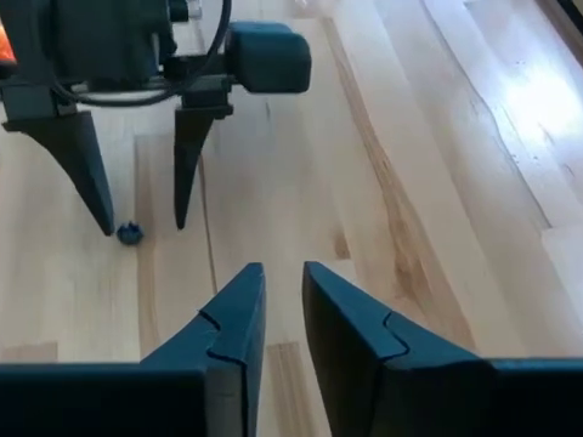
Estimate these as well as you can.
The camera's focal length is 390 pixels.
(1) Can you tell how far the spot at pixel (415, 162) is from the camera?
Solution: About 294 millimetres.
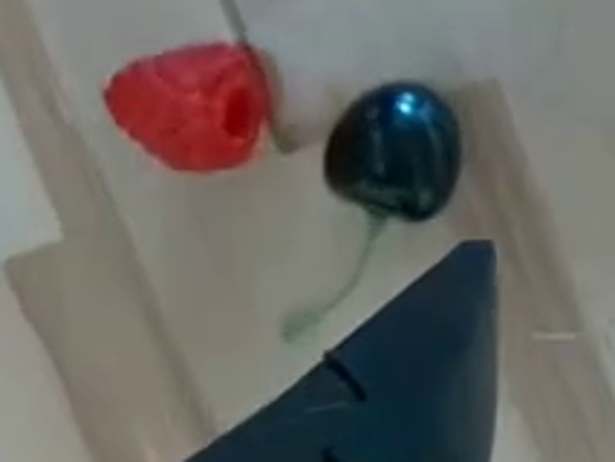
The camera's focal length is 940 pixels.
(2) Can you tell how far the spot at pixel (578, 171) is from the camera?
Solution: About 173 millimetres.
